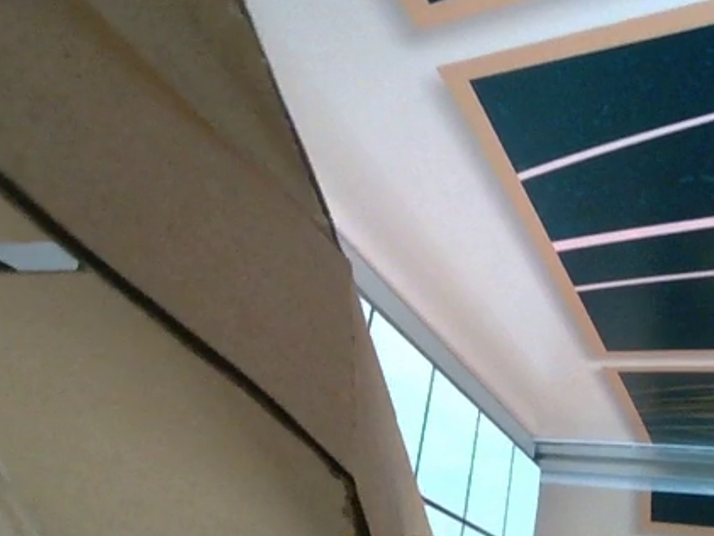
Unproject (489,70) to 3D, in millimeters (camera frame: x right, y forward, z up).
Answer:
(58, 296, 85)

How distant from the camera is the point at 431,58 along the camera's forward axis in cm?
29.7

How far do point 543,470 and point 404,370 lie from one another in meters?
0.394

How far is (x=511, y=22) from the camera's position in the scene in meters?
0.273

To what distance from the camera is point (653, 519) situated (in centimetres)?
70.4

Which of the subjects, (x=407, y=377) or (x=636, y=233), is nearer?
(x=636, y=233)

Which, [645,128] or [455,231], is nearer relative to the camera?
[645,128]

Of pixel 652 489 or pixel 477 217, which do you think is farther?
pixel 652 489

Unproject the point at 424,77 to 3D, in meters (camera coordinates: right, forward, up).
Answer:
(0.031, 0.307, 0.085)

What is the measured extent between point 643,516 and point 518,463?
180mm

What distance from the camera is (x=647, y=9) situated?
0.255 metres

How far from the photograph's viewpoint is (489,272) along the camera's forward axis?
0.447m

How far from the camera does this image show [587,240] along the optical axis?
1.295 ft

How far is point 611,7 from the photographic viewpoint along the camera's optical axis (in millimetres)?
257

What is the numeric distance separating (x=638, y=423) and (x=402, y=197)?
0.423 metres

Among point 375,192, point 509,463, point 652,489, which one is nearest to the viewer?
point 375,192

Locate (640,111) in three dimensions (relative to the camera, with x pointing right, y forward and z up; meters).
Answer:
(0.126, 0.300, 0.069)

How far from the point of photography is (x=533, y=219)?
38.6 centimetres

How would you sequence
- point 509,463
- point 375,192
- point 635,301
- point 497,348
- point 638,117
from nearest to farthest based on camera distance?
point 638,117
point 375,192
point 635,301
point 497,348
point 509,463

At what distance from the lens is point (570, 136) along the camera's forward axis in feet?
1.057

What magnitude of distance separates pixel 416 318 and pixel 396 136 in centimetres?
18.0

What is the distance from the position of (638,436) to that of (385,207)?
1.529 feet

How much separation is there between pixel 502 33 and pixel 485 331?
0.957 feet
